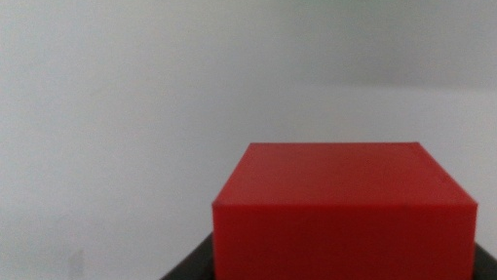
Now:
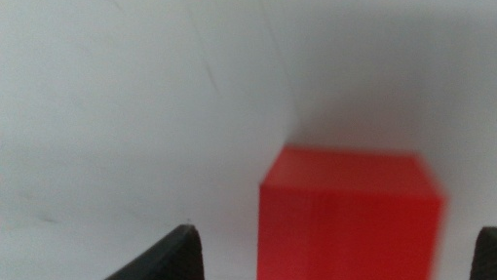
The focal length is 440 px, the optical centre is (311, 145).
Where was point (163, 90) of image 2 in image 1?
out of view
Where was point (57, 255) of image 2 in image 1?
out of view
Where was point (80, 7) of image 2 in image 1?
out of view
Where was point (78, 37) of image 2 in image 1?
out of view
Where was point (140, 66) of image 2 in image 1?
out of view
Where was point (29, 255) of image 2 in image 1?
out of view
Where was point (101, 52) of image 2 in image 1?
out of view
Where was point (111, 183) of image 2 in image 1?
out of view
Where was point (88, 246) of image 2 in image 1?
out of view
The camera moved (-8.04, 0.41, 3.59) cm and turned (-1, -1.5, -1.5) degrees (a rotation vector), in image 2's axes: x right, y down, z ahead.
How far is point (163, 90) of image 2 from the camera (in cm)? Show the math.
In image 1: out of view, so can't triangulate
Depth by eye ≈ 16.7 cm
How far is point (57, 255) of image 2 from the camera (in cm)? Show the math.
In image 1: out of view, so can't triangulate
Depth by eye ≈ 18.2 cm
